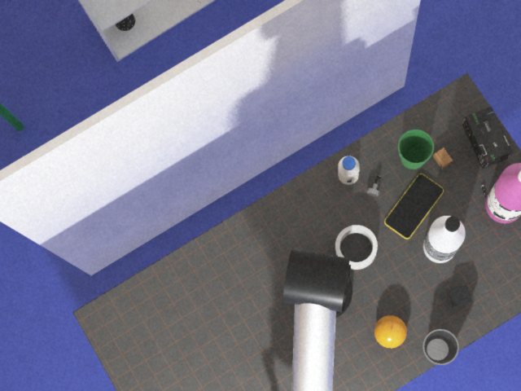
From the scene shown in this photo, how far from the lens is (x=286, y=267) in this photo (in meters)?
2.551

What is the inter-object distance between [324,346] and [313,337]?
0.029 metres

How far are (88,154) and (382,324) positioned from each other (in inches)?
29.54

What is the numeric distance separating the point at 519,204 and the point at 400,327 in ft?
1.263

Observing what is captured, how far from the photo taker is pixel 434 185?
2557 mm

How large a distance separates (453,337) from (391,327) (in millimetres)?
139

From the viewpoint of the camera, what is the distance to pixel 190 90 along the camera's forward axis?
235.1cm

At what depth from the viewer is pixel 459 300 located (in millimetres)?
2467

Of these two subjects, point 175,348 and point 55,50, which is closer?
point 175,348

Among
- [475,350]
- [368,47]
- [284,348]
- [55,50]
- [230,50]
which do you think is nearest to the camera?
[230,50]

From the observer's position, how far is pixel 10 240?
334.8 cm

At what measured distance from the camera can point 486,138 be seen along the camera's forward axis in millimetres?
2508

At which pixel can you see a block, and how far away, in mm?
(442, 158), 2553 mm

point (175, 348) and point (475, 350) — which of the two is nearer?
point (175, 348)

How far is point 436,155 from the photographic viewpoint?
2.556 metres

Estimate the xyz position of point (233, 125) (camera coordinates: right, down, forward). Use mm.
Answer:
(-68, -175, 2749)

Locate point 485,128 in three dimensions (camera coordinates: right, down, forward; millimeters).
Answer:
(516, -154, 2514)

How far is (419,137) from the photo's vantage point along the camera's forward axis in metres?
2.520
